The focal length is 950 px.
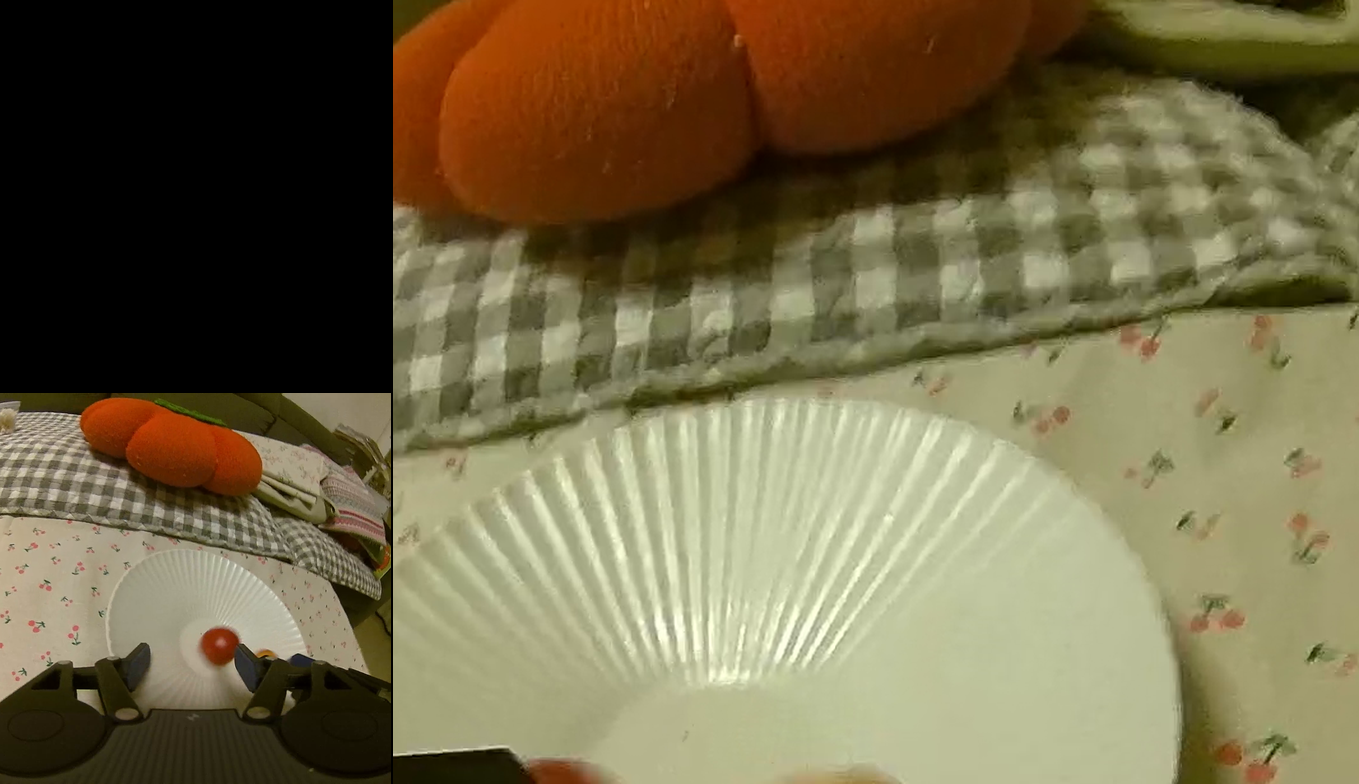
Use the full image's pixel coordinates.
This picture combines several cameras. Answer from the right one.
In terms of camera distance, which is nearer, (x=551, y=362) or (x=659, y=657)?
(x=659, y=657)

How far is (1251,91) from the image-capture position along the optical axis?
1.617 ft

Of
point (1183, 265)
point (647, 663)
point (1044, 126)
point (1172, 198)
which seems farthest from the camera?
point (1044, 126)

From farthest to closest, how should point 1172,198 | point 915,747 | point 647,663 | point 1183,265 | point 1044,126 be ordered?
point 1044,126 → point 1172,198 → point 1183,265 → point 647,663 → point 915,747

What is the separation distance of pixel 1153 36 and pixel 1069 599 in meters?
0.384

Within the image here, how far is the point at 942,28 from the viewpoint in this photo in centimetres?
33.8

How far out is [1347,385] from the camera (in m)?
0.285

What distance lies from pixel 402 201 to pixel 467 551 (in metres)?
0.223

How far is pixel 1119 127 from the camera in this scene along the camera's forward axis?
39.9 centimetres

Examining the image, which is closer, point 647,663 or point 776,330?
point 647,663

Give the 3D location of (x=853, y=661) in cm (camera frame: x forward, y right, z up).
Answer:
(22.3, -0.5, -6.5)

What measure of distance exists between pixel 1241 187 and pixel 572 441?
0.276m

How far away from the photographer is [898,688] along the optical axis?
21.2 cm

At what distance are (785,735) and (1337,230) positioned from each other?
0.268 metres

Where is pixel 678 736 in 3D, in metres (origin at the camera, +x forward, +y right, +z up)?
(0.219, -0.049, -0.084)

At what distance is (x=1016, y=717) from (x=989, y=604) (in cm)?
3.1

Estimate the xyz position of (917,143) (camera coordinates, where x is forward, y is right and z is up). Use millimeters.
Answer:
(396, 18, 107)

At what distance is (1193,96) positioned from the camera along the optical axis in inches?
17.38

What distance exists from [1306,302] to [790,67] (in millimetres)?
198

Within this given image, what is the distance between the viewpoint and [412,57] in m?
0.372

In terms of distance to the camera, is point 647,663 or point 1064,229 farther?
point 1064,229

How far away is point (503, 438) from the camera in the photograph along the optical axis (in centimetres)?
35.7

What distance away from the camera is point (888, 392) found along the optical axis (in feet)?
1.065
